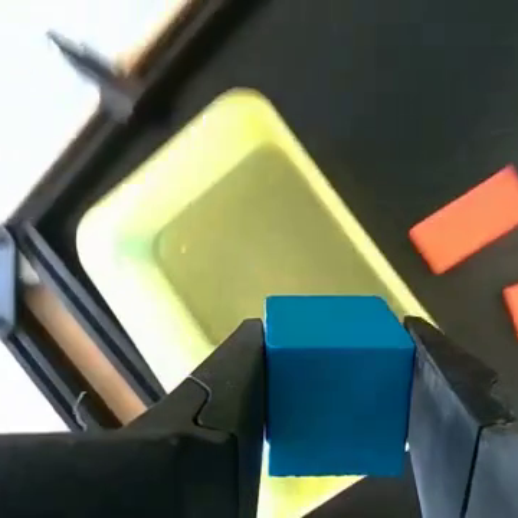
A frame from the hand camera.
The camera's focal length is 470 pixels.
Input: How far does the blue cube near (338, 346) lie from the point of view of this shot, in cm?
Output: 8.8 cm.
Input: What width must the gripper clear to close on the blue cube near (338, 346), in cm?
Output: 2.7 cm.
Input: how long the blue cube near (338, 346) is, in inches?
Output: 1.5 in.
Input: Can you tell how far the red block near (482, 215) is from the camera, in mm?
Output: 251 mm.
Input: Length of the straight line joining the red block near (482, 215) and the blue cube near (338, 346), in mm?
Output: 194 mm.
